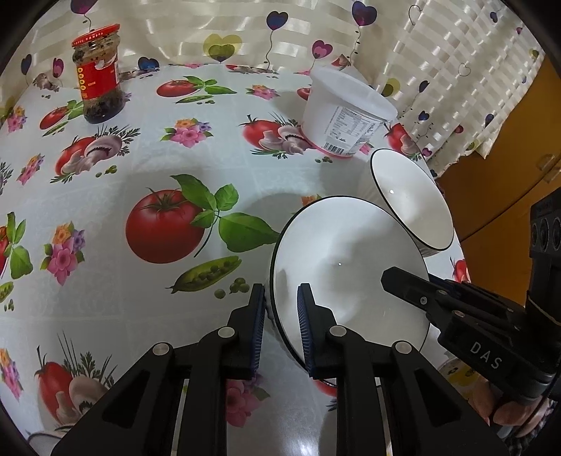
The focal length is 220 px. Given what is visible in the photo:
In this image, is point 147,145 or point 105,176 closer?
point 105,176

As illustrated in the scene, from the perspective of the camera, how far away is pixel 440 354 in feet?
0.555

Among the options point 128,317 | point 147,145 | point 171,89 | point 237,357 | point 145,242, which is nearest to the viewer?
point 237,357

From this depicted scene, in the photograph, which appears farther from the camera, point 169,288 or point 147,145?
point 147,145

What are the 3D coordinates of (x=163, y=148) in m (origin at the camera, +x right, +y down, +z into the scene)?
(-0.121, -0.091, 0.190)

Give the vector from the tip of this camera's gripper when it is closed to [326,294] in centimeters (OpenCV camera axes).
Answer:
(3.5, 0.9, 2.2)

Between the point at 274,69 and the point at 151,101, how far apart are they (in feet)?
0.910

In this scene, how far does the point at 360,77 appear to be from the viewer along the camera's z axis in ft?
1.075

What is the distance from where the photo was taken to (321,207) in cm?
13.3

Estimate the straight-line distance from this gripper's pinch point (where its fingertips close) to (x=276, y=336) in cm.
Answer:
3.9

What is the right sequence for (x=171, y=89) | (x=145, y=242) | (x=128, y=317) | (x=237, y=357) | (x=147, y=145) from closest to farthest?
(x=237, y=357) → (x=128, y=317) → (x=145, y=242) → (x=147, y=145) → (x=171, y=89)

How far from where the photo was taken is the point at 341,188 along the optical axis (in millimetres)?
233

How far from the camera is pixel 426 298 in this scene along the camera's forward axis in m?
0.106

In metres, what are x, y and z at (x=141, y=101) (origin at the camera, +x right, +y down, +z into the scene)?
(-0.200, -0.194, 0.220)

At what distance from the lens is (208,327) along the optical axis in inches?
5.22

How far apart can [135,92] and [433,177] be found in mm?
998

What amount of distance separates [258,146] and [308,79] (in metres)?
0.296

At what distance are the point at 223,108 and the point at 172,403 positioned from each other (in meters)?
0.305

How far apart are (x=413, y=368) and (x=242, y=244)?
0.143 m

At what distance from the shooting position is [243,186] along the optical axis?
0.640 ft

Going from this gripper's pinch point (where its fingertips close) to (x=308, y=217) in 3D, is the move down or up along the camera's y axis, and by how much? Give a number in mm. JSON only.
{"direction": "up", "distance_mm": 46}

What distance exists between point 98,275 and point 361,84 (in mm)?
360

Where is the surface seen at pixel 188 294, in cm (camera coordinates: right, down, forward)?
(-6.4, 4.2, 13.9)

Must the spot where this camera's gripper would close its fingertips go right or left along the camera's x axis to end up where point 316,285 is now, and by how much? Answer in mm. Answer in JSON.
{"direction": "right", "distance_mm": 27}

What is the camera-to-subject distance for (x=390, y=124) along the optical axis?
31.2 cm

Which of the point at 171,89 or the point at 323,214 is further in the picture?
the point at 171,89

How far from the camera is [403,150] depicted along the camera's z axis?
30.1 centimetres
